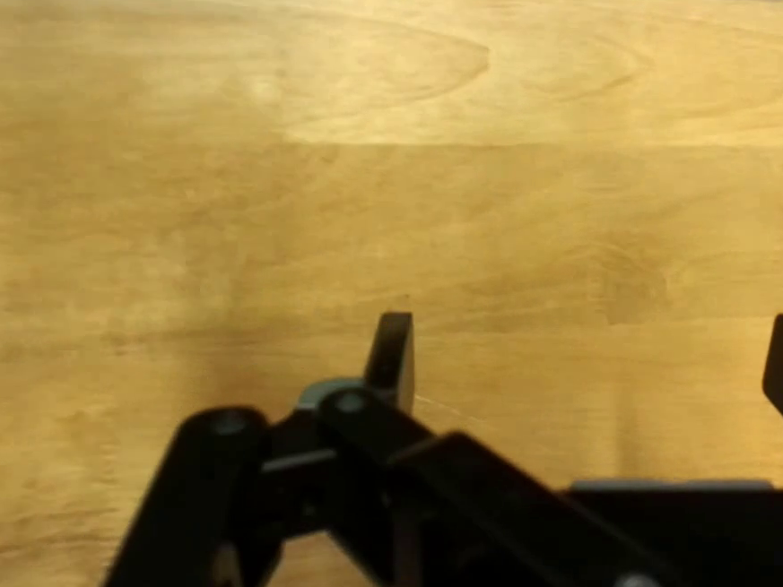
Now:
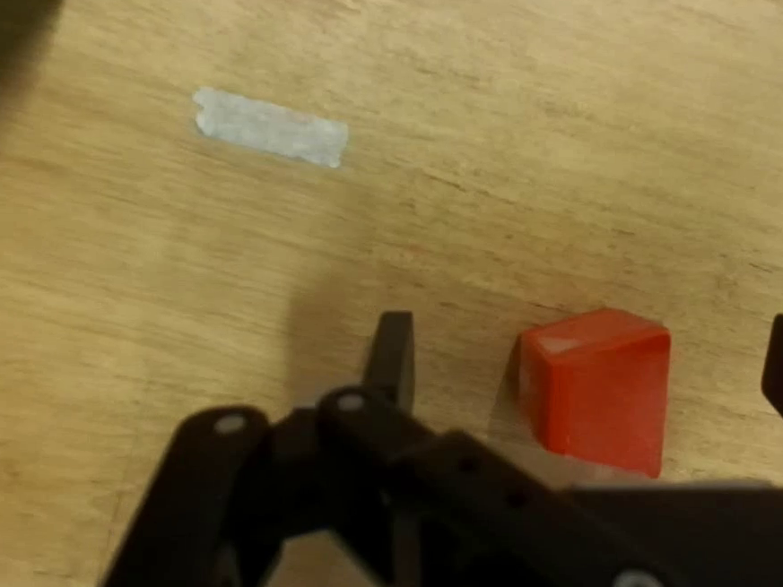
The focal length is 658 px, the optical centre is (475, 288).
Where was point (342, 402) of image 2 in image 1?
on the gripper
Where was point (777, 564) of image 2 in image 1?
on the gripper
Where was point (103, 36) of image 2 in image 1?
out of view
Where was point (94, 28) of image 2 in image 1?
out of view
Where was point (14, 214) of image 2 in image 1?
out of view
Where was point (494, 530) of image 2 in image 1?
on the gripper
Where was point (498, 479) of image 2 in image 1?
on the gripper
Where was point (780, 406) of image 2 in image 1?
on the gripper
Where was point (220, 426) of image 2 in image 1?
on the gripper
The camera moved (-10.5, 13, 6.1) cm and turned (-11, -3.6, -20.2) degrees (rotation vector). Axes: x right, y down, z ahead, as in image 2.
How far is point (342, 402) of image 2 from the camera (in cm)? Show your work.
Same point in image 1: it moves with the camera, so can't triangulate
Depth ~ 11.2 cm
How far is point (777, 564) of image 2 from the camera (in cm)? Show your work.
Same point in image 1: it moves with the camera, so can't triangulate
Depth ~ 8.3 cm
